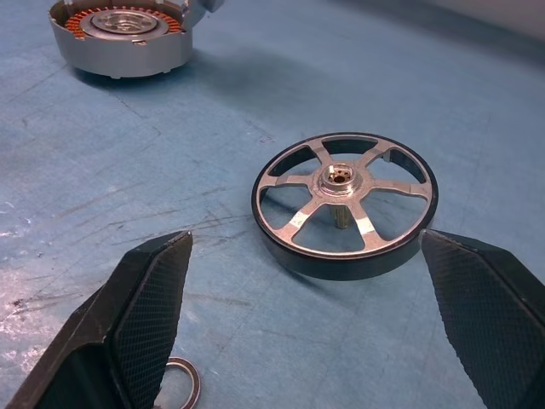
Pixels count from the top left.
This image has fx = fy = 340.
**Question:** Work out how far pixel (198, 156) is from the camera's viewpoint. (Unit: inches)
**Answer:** 8.0

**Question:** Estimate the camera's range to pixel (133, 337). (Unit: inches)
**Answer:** 2.5

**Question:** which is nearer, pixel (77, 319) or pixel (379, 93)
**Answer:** pixel (77, 319)

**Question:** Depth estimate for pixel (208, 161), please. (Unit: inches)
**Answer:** 8.0

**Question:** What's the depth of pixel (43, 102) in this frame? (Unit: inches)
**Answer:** 8.6

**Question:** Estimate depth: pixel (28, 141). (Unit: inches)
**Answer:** 7.6

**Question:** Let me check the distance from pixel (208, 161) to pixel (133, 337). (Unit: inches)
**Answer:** 5.8

